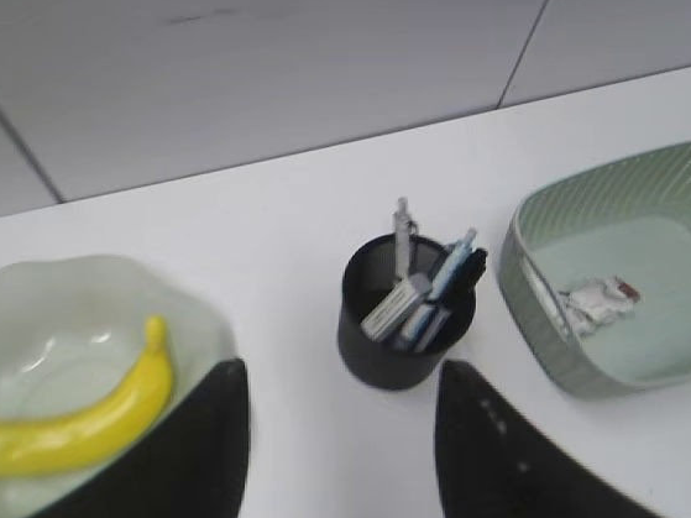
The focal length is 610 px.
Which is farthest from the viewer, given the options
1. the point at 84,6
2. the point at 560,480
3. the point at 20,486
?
the point at 20,486

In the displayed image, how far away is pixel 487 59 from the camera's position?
0.49 m

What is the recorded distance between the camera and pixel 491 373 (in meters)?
0.46

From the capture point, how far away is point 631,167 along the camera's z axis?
447 mm

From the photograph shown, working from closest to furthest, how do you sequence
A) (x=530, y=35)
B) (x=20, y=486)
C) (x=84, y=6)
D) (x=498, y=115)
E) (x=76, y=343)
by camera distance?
(x=84, y=6) → (x=20, y=486) → (x=76, y=343) → (x=530, y=35) → (x=498, y=115)

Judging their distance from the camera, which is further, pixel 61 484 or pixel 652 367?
pixel 652 367

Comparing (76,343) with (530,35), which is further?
(530,35)

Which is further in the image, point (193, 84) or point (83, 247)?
point (83, 247)

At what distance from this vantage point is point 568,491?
76 mm

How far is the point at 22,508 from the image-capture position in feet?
1.29

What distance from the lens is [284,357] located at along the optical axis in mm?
450

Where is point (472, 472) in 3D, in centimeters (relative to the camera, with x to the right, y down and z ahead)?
(1.9, 3.3, 9.5)

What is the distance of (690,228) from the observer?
510 millimetres

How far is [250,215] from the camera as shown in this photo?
496 millimetres

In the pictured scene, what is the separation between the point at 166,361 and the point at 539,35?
0.38 m

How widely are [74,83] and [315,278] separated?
21.8cm

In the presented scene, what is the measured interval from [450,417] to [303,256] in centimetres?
38.1

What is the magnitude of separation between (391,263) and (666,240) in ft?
0.82

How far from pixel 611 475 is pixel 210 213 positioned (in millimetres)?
353

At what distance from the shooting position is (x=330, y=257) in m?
0.49

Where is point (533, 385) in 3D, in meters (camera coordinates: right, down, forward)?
(0.137, 0.092, 0.455)

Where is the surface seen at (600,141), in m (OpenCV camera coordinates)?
(0.227, -0.105, 0.550)

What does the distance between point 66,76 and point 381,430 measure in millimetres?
314
